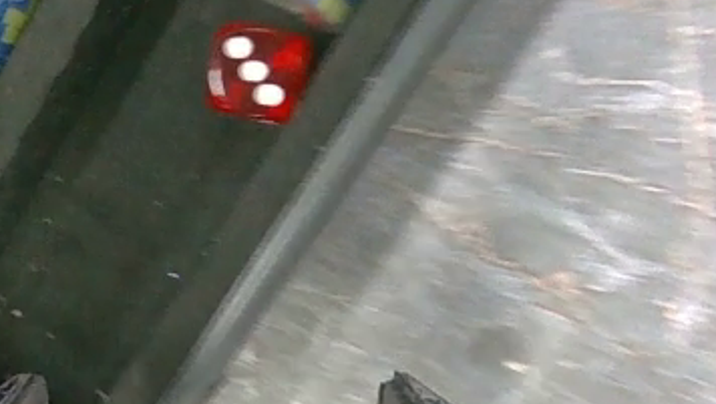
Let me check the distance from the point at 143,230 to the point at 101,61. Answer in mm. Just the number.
37
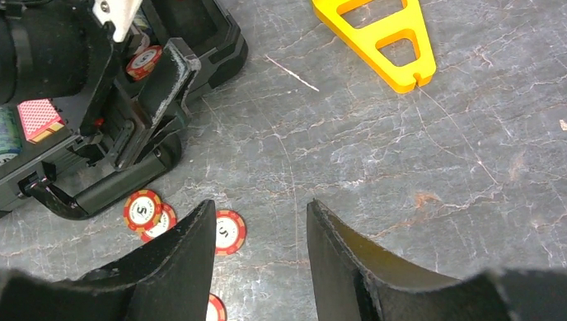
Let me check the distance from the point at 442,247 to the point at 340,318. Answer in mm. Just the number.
232
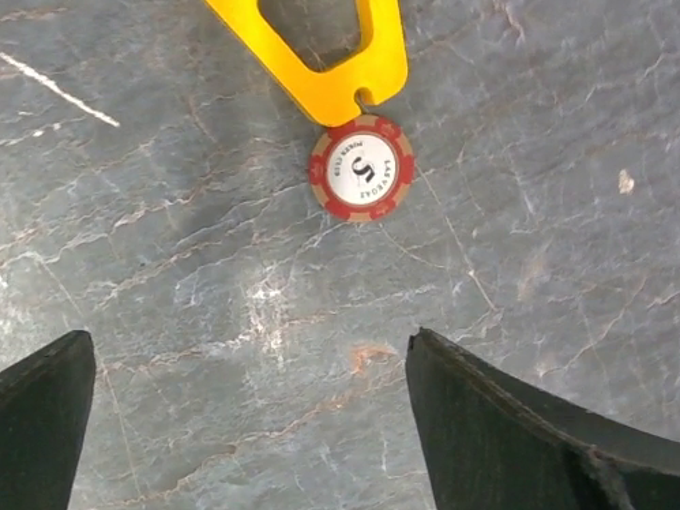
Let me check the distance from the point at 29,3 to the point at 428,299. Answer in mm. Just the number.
183
